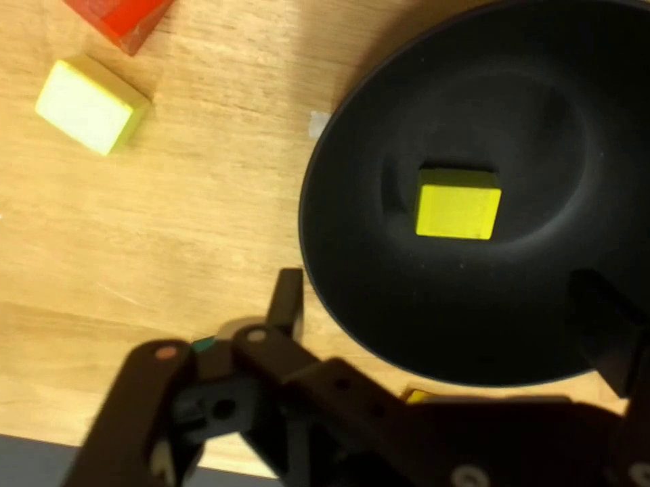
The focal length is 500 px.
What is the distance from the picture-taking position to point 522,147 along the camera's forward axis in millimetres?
230

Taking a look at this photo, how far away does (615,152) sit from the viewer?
21.7 cm

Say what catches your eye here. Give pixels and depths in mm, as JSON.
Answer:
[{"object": "table", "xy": [206, 222], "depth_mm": 279}]

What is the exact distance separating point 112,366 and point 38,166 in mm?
150

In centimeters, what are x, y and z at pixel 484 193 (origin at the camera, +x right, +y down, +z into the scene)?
(7.1, -2.2, 21.7)

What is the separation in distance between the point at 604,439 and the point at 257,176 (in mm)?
209

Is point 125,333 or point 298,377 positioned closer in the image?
point 298,377

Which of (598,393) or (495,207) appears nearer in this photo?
(495,207)

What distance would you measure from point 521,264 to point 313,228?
11.7 centimetres

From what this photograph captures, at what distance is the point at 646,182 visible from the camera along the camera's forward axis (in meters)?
0.211

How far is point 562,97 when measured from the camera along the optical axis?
0.215 metres

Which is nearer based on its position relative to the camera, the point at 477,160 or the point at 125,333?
the point at 477,160

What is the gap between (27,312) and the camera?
0.331m

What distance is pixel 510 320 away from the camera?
23.7 centimetres

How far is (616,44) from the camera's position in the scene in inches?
6.99

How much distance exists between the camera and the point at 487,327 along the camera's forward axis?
0.781ft

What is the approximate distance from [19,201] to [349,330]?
0.660 feet

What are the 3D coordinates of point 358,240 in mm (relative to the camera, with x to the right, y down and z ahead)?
(16, -1, 239)
